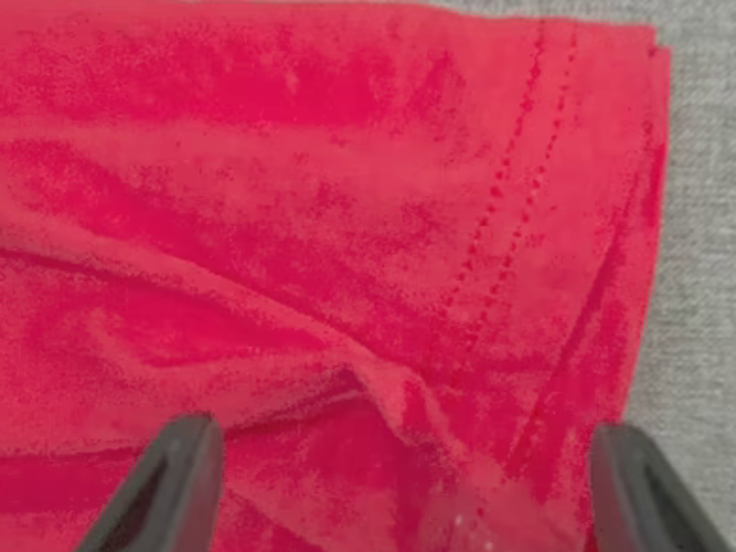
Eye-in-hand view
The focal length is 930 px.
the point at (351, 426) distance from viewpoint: 0.143 m
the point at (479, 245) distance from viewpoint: 0.136 m
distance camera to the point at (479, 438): 0.136 m
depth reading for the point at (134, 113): 0.156 m
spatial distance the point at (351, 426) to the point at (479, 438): 0.021 m
